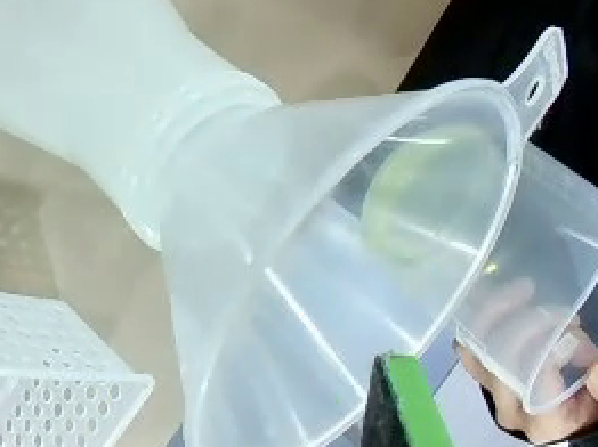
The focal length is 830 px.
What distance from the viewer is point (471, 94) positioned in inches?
9.36

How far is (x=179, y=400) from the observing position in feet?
1.839

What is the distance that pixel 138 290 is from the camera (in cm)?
46.1

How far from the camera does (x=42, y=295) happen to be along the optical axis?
1.358 ft

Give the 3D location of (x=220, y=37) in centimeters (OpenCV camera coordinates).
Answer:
(-3.7, -9.0, 39.3)

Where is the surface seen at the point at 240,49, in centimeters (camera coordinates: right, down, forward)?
(-2.8, -8.7, 40.7)

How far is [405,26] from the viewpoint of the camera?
486 millimetres

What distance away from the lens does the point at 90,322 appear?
1.480 feet

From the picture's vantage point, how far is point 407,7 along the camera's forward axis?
476mm

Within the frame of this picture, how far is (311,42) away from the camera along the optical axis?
43.8 cm

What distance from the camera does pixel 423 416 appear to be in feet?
0.415
